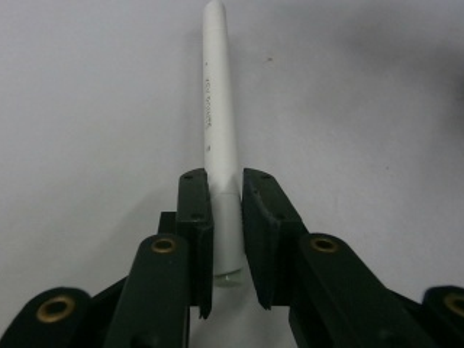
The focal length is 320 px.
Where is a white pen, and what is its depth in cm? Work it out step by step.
Pixel: (218, 109)
Opposite edges: (204, 144), (235, 142)
Span in the image = sqrt((235 - 204)^2 + (144 - 142)^2) = 31 px
True span: about 1.1 cm
Depth = focal length * true span / span in the image = 320 * 1.1 / 31 = 11.4 cm
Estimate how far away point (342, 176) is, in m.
0.143
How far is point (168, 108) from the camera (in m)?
0.162
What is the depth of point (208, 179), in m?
0.104
